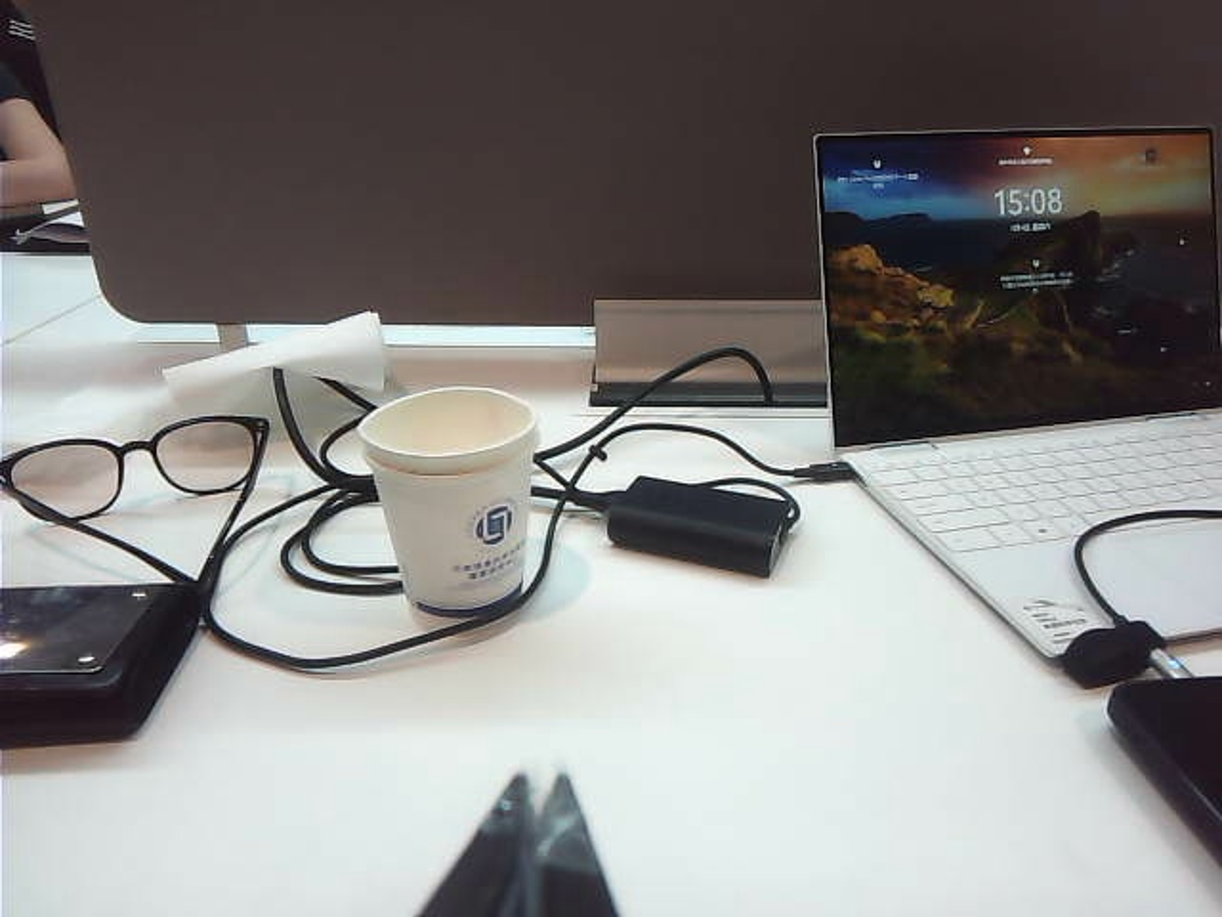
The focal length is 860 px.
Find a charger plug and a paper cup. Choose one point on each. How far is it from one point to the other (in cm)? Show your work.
Charger plug: pixel (1110, 652), depth ≈ 36.0 cm
Paper cup: pixel (451, 499), depth ≈ 35.5 cm
Gap across the image ≈ 27.9 cm
Depth gap = 36.0 − 35.5 = 0.5 cm
Total distance = √(gap across the image² + depth gap²) = √(27.9² + 0.5²) = 27.9 cm
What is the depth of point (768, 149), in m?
0.673
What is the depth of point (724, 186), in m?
0.687
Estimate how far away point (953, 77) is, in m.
0.648
